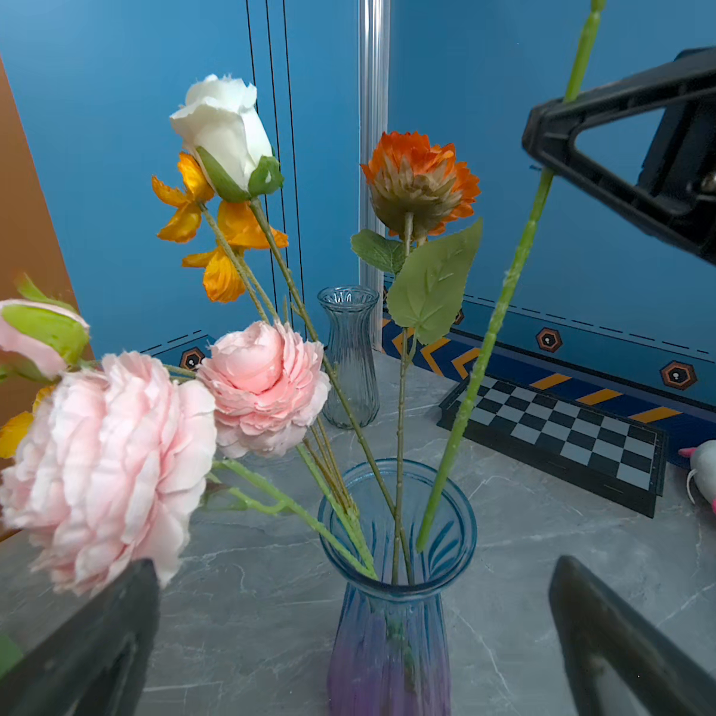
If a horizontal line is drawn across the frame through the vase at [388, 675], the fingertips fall above it.
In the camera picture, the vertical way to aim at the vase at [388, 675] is down.
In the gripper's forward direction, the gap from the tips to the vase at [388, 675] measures 9.3 cm.
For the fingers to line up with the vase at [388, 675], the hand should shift 2.5 cm right.
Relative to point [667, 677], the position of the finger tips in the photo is higher.
